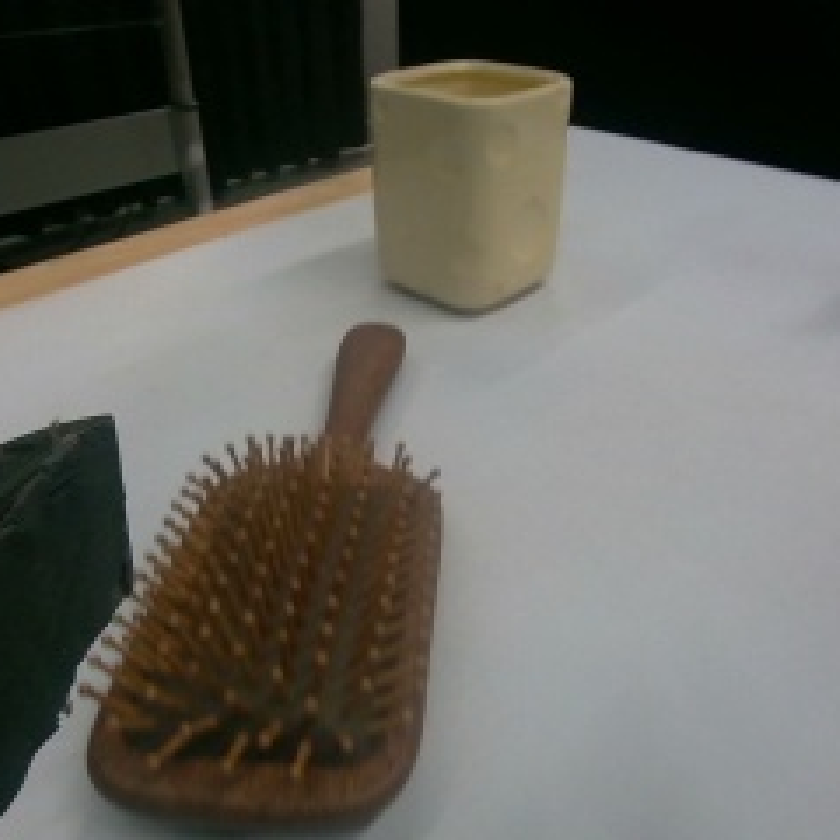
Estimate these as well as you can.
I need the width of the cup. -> Around 0.097 metres.
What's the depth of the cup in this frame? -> Around 0.344 metres.
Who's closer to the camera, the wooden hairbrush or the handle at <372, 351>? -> The wooden hairbrush.
